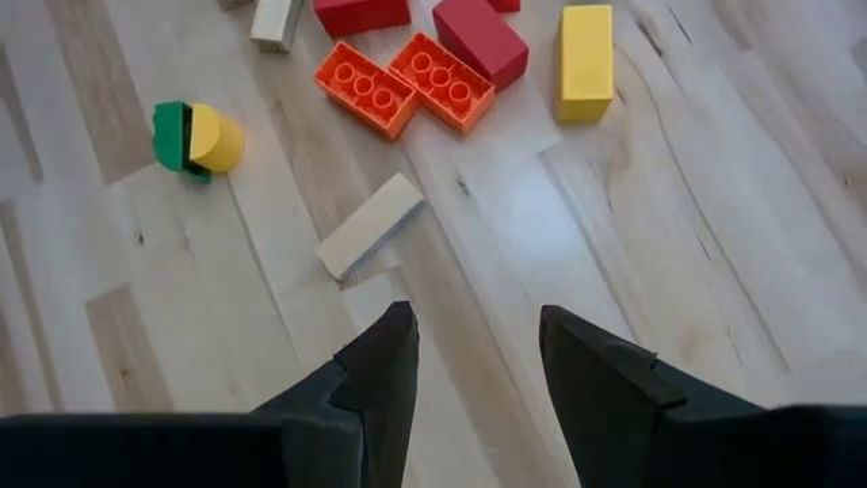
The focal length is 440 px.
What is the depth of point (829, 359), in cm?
25.3
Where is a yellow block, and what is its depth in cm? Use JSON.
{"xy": [585, 92], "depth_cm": 26.0}
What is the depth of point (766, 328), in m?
0.260
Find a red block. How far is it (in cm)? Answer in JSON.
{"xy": [477, 34], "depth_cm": 27.3}
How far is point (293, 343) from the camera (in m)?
0.292
